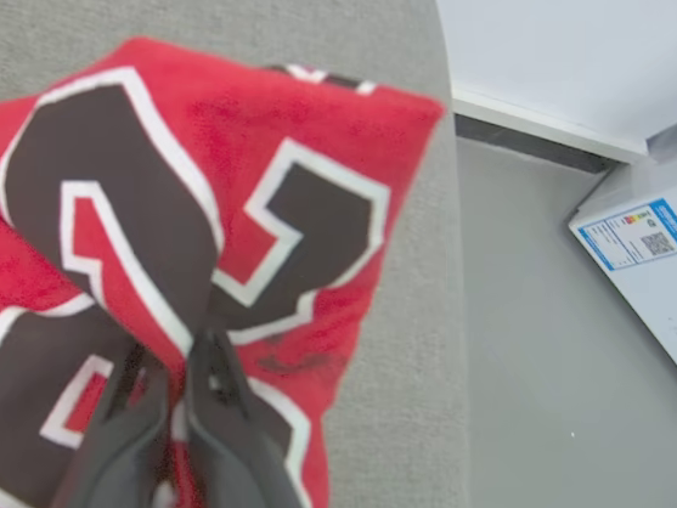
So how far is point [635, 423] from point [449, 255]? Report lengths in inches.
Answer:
29.4 inches
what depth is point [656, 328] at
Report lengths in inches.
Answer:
38.1 inches
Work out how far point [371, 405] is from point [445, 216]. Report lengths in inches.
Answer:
4.1 inches
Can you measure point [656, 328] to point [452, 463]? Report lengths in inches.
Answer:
31.4 inches
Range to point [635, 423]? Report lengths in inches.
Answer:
36.5 inches
